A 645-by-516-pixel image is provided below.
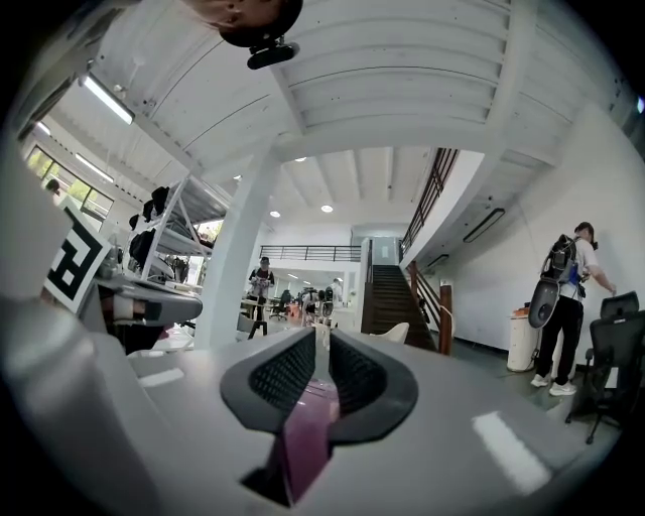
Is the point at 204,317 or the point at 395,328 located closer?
the point at 204,317

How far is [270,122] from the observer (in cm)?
132.0

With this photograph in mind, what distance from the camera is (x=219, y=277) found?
95.0 cm

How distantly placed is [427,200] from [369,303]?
274.0 centimetres

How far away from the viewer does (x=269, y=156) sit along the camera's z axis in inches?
53.79

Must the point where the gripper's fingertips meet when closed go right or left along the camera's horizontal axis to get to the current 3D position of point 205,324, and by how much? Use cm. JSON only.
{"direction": "left", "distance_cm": 86.5}

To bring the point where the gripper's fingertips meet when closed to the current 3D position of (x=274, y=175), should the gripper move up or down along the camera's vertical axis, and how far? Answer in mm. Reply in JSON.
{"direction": "up", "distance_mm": 894}

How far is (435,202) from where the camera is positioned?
2.588m

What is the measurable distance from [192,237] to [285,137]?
139.4cm

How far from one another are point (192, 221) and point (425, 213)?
14.800 ft

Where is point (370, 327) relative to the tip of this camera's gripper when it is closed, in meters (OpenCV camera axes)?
(0.749, 1.207, 2.295)

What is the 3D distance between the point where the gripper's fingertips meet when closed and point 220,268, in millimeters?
1164

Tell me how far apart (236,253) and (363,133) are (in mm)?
1549

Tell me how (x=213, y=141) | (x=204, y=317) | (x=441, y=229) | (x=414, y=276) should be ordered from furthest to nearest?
(x=414, y=276), (x=441, y=229), (x=213, y=141), (x=204, y=317)

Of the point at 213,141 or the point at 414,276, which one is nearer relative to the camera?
the point at 213,141

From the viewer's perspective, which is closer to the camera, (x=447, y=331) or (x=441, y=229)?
(x=447, y=331)

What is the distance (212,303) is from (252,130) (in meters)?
1.898

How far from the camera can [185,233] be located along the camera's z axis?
101.5 centimetres

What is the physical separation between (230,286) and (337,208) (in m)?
5.369

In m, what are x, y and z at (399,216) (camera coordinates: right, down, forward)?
(2.758, -1.433, 5.365)

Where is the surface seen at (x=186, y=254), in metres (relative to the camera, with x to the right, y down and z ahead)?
(-1.506, 0.008, 1.286)

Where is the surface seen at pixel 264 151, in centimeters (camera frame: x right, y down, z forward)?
(-67.0, -109.4, 137.5)

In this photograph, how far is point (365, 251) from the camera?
2.880 m

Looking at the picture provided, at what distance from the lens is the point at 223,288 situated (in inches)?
37.87

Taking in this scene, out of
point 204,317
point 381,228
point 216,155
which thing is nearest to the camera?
point 204,317

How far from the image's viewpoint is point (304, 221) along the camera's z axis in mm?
6336

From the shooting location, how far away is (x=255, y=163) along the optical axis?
1333 millimetres
